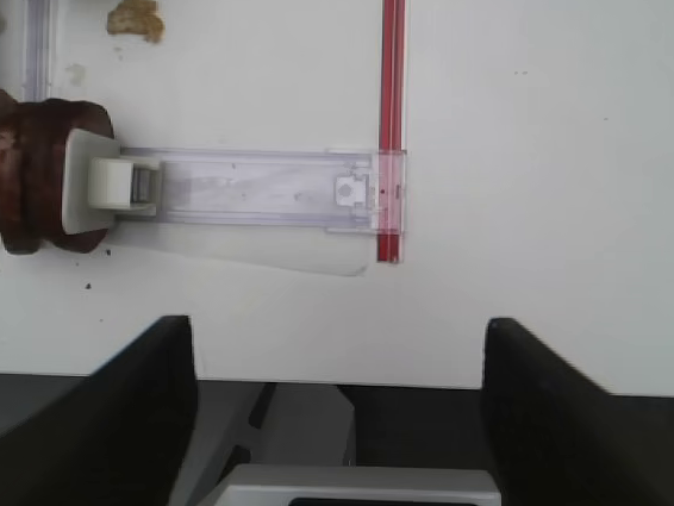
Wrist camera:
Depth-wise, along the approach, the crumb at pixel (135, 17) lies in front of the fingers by 0.184 metres.
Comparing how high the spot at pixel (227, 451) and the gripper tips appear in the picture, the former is lower.
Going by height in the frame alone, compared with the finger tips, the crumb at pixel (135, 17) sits higher.
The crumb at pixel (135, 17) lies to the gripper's left.
